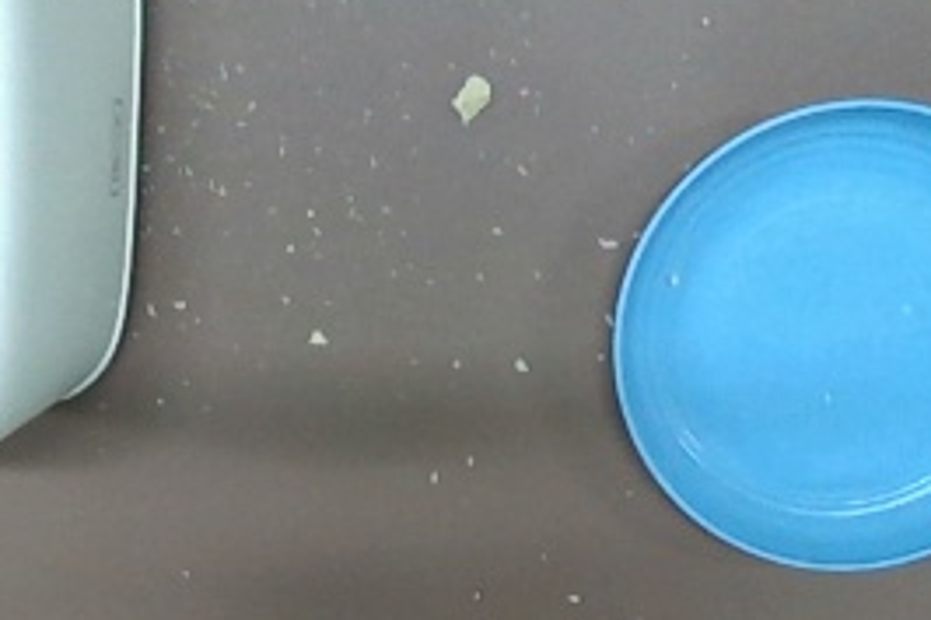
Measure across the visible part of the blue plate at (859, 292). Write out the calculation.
Actual span ≈ 19.7 cm
Edge pixels: (854, 103), (854, 569)
Apparent span = 569 - 103 = 466 px
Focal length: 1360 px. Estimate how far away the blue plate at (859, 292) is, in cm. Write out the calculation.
Distance from the camera = focal length × actual span / apparent span = 1360 × 19.7 / 466 = 57.5 cm
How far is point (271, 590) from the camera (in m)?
0.62
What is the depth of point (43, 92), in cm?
44.5
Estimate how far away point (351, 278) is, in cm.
58.4
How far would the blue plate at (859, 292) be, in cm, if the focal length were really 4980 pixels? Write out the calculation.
Distance from the camera = focal length × actual span / apparent span = 4980 × 19.7 / 466 = 210.5 cm
